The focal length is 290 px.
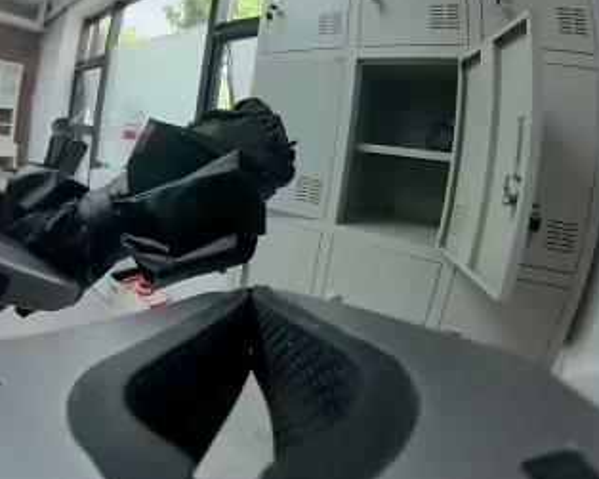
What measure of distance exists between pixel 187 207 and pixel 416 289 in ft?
2.121

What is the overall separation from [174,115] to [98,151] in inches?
48.47

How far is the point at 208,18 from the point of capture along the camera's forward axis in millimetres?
1632

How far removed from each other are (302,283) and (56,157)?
8.294 ft

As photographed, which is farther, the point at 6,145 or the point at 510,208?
the point at 6,145

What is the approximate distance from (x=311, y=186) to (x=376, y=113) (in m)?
0.482

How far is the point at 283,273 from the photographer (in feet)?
2.733

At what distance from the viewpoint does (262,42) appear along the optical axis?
702 millimetres

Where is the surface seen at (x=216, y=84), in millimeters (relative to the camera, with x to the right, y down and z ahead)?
(-549, -1010, 1665)

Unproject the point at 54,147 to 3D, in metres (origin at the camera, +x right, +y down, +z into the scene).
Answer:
(-2.133, -0.653, 1.893)

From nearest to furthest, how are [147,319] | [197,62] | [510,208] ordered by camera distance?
[147,319], [510,208], [197,62]

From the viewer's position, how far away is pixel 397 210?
3.396 ft

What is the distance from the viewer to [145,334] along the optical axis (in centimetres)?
7.4

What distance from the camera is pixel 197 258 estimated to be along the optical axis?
142mm

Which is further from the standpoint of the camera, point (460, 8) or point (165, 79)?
point (165, 79)

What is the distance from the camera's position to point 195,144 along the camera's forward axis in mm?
162

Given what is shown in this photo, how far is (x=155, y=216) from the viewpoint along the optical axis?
131mm

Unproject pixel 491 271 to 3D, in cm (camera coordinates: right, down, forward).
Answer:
(30.0, 6.6, 44.0)

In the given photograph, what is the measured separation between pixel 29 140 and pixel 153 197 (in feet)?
15.875

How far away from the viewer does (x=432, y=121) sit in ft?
2.997

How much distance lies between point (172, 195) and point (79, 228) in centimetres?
7.1

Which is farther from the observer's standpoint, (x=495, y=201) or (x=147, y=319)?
(x=495, y=201)

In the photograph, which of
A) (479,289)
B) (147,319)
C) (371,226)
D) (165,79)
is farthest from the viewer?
(165,79)
